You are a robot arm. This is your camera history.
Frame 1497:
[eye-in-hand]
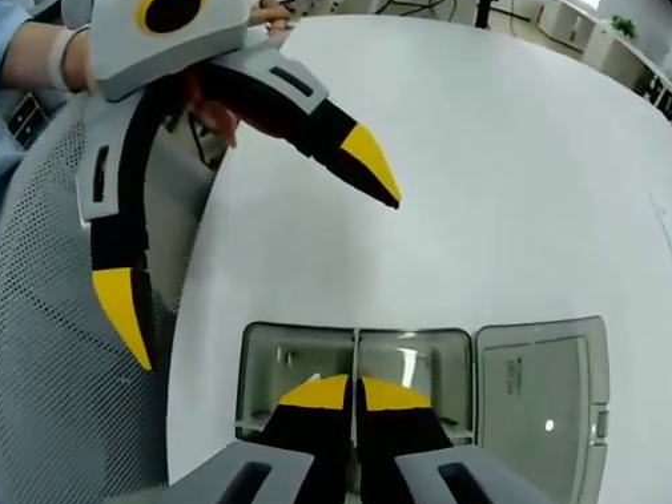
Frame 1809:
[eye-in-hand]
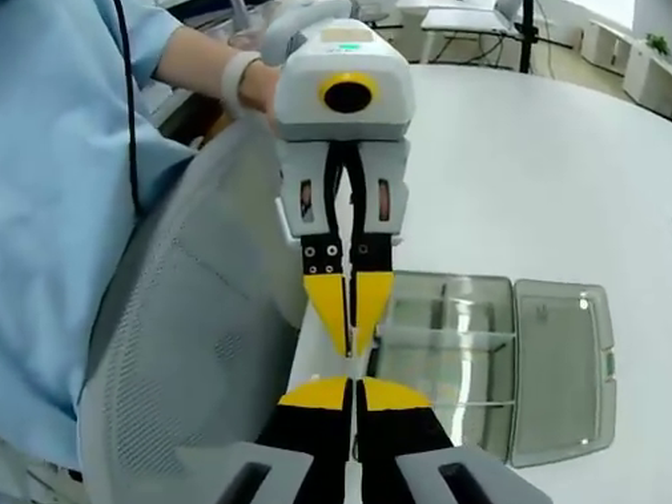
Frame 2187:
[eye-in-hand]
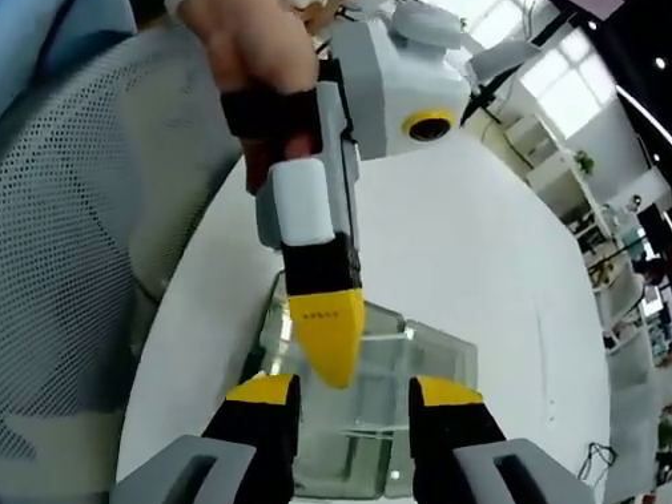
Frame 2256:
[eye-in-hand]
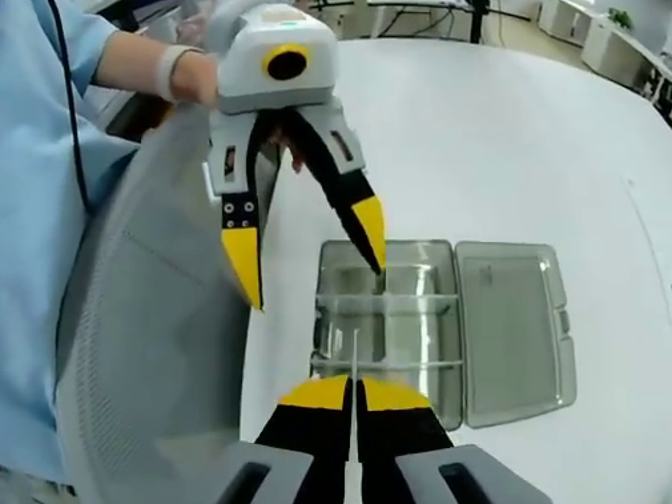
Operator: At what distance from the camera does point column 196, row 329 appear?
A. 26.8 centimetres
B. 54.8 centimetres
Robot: A.
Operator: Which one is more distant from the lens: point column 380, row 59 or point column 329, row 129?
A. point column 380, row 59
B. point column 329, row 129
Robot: A.
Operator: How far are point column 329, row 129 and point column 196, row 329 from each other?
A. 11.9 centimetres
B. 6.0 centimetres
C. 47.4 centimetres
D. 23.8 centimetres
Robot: D.
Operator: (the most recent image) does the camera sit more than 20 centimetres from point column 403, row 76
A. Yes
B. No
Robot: A.
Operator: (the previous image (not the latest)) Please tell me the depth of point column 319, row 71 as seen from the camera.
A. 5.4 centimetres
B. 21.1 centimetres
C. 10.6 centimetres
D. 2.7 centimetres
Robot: C.
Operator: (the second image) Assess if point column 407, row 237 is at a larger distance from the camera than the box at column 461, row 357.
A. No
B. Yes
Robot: B.
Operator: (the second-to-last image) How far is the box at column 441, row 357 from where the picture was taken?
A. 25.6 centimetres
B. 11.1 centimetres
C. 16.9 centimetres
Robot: A.
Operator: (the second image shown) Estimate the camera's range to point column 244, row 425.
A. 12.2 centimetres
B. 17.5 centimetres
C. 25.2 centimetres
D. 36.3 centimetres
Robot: C.
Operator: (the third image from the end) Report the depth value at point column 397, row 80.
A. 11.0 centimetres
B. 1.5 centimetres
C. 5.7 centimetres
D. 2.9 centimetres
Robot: A.
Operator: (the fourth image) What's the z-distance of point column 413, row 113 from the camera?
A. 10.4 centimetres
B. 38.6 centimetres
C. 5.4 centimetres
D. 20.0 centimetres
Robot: B.
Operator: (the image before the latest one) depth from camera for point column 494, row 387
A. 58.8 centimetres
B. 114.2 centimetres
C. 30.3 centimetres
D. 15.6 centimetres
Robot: C.
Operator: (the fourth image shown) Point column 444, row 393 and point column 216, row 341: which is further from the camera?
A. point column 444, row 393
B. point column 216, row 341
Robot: B.
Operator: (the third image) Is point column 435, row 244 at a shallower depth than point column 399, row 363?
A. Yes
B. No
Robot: B.
